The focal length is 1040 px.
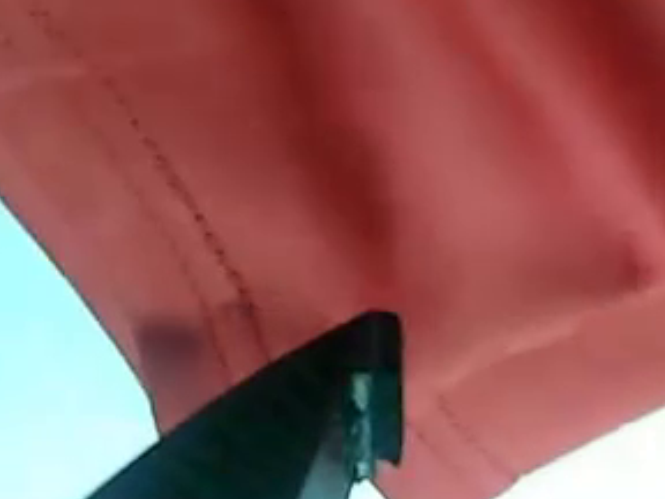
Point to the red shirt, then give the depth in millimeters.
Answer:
(458,40), 129 millimeters

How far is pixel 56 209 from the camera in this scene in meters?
0.143

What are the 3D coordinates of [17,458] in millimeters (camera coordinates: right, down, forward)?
(-47, 31, 165)

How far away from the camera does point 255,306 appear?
0.465 ft

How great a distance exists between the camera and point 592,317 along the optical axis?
0.454ft

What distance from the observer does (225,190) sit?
0.137 metres

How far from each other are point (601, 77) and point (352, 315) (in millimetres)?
46

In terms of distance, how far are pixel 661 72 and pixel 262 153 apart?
52 mm

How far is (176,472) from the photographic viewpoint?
104 mm

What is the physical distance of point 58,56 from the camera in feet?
0.435

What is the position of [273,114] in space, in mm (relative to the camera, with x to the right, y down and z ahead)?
(-7, -17, 134)

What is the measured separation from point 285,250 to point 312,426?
3.3 centimetres

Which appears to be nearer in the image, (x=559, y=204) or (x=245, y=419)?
(x=245, y=419)

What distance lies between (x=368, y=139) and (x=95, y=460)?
0.068 meters

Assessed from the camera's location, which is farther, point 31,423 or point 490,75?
point 31,423

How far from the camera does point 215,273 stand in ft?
0.461

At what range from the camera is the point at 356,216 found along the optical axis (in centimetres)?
13.6
